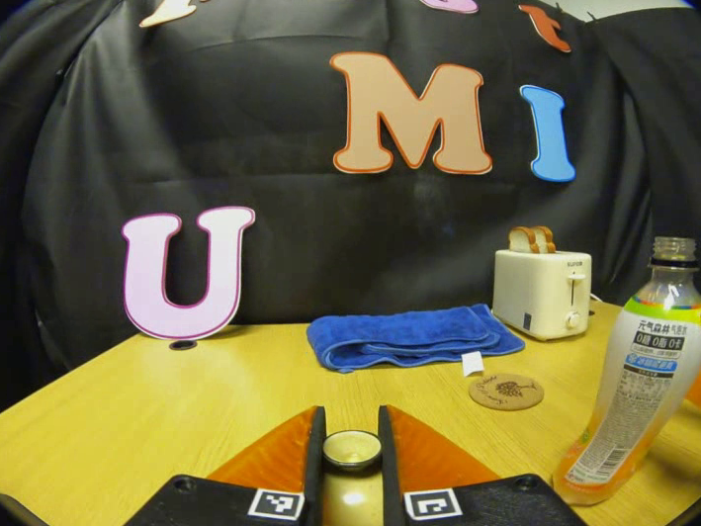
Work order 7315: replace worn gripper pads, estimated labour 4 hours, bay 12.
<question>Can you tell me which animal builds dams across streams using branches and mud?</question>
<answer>Beavers build dams across streams using branches and mud.</answer>
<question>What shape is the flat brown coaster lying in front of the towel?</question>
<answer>Round</answer>
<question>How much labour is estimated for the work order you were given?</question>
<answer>4 hours</answer>
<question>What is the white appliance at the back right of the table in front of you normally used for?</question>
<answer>It is normally used for toasting slices of bread.</answer>
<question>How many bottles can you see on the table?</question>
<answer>Just one</answer>
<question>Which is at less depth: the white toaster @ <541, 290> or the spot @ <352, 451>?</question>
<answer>The spot @ <352, 451></answer>
